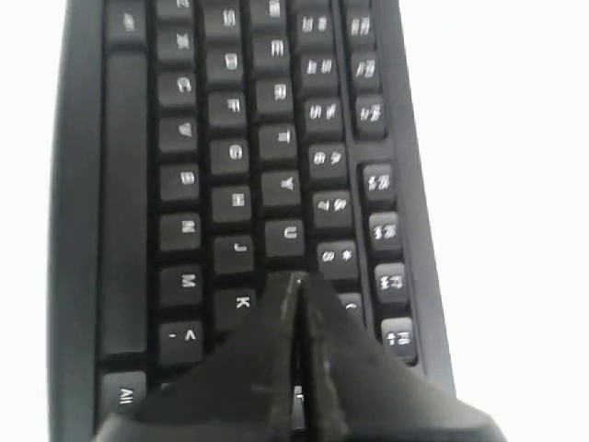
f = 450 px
Q: How far off is the keyboard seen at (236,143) from whoever took this picture?
A: 176 millimeters
Q: Does the keyboard lie on the left-hand or right-hand side of the gripper?
A: Left
Q: How far up or down in the gripper frame must the TCP shift to be aligned with the keyboard?
A: Up 34 millimeters
